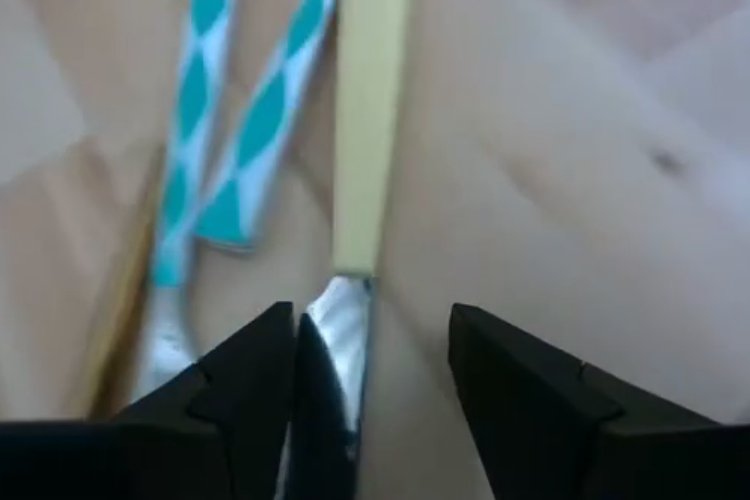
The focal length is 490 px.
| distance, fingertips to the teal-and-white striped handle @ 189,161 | 5 centimetres. |
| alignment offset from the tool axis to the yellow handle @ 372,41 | 0 centimetres left, 6 centimetres up. |
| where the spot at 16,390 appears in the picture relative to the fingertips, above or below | Below. |
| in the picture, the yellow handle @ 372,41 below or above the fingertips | Above. |
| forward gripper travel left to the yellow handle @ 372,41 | 2 centimetres. |
